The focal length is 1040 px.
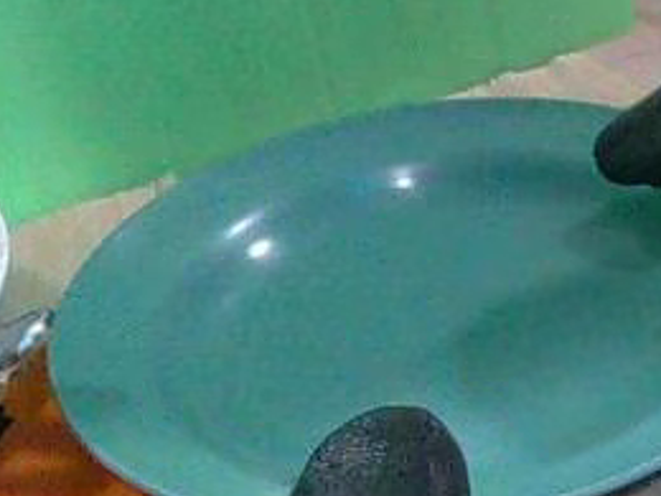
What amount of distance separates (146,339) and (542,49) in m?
0.274

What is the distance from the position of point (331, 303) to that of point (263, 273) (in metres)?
0.031

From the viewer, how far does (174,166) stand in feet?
1.567

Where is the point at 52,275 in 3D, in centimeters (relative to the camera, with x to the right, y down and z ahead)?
(-10.6, 1.2, 42.7)

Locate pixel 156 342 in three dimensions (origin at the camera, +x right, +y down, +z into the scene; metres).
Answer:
(-0.053, 0.030, 0.333)

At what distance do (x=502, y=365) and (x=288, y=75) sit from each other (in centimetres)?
20.9

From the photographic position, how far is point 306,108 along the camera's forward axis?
19.12 inches

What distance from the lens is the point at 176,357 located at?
0.330 m

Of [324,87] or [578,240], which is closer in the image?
[578,240]

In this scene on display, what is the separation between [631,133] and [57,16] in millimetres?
243

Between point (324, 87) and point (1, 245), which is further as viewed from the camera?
point (324, 87)

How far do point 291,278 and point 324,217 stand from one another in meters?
0.033

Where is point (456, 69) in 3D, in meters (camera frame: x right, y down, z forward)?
(0.060, -0.084, 0.503)

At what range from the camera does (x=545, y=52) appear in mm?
516

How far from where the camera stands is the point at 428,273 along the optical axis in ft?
1.176

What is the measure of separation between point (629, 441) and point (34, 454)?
174mm

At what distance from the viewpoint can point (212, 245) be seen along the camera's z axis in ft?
1.234

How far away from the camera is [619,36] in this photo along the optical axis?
1.729ft

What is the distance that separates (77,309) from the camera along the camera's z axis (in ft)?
1.096

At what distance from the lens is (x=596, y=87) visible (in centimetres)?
48.0

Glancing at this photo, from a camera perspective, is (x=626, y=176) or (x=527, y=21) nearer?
(x=626, y=176)
